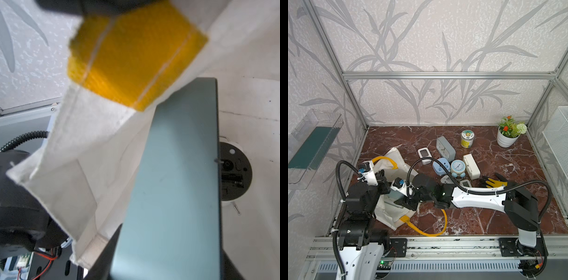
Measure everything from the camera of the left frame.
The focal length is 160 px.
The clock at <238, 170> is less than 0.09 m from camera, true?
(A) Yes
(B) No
B
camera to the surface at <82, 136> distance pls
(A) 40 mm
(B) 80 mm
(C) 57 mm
B
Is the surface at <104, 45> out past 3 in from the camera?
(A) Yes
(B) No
B
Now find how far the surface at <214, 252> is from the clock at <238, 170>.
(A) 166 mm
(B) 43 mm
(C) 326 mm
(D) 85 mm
A
